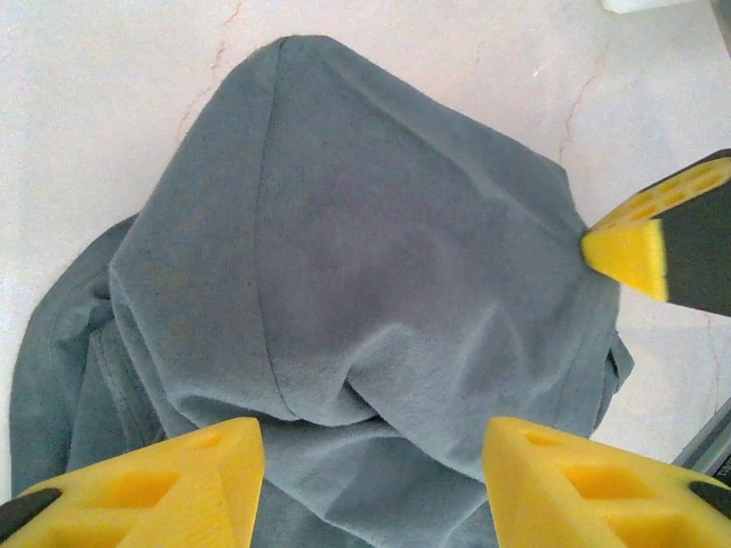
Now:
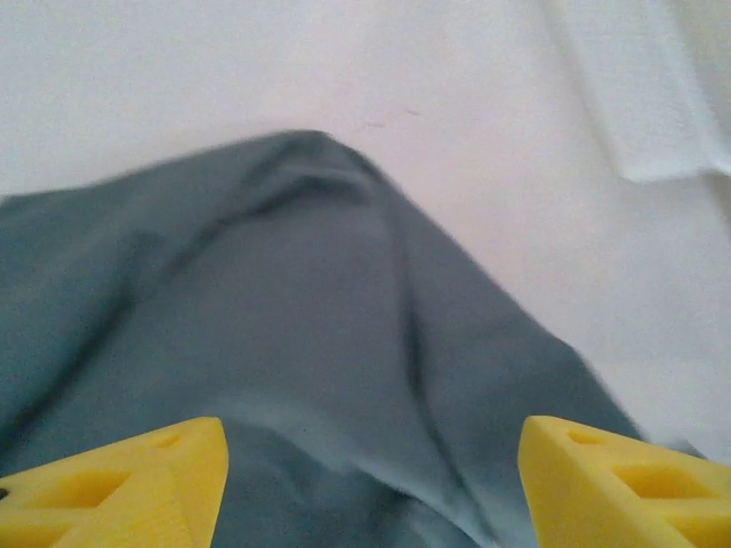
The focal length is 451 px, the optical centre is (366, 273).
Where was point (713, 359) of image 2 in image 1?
hidden
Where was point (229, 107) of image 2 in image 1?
out of view
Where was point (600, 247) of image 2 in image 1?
[573, 91]
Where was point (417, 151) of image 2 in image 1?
out of view
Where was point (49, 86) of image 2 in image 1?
out of view
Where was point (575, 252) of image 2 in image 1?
[539, 95]
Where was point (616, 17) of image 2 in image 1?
out of view
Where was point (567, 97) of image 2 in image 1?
out of view
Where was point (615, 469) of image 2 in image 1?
on the gripper
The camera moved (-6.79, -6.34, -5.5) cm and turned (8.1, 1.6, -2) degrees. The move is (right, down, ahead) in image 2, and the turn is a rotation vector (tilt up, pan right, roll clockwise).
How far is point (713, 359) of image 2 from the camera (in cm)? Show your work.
Same point in image 1: hidden, so can't triangulate
Depth: about 48.1 cm
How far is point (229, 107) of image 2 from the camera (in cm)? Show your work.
Same point in image 1: out of view, so can't triangulate
Depth: about 29.5 cm
